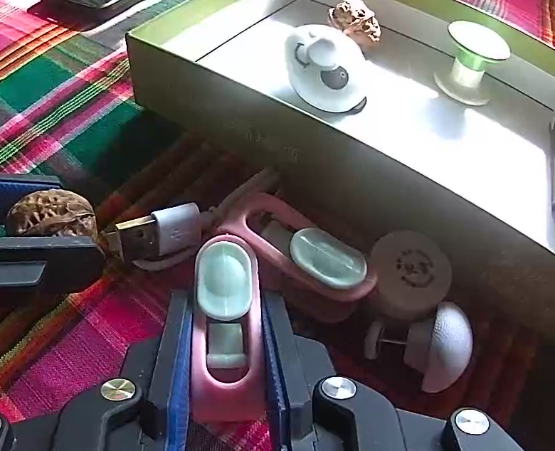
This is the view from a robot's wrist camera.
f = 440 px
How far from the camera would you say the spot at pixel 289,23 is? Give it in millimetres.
231 mm
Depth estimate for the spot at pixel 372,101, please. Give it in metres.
0.195 m
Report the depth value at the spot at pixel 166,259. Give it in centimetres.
13.7 cm
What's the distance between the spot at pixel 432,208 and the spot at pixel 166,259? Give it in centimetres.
8.4 cm
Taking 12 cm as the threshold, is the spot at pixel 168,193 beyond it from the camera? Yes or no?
Yes
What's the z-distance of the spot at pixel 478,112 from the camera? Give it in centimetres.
20.0 cm
